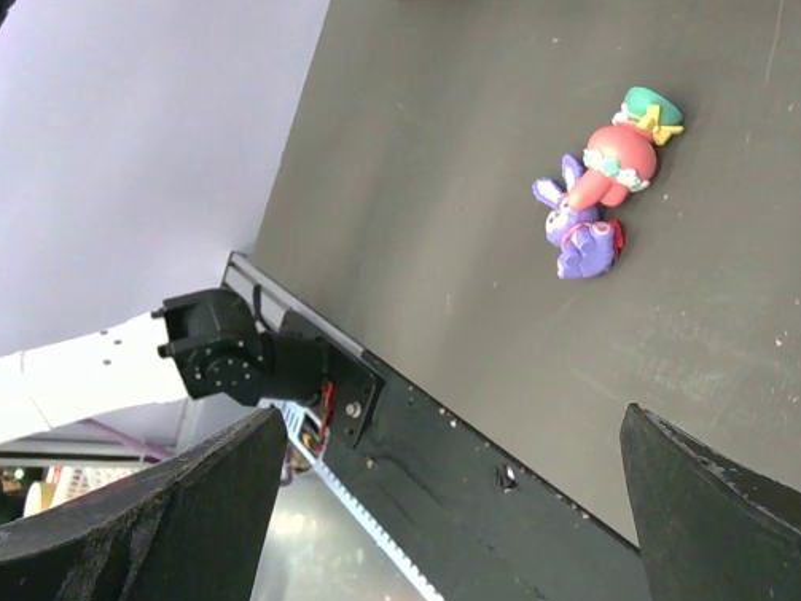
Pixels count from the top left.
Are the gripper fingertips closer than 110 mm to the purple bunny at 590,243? No
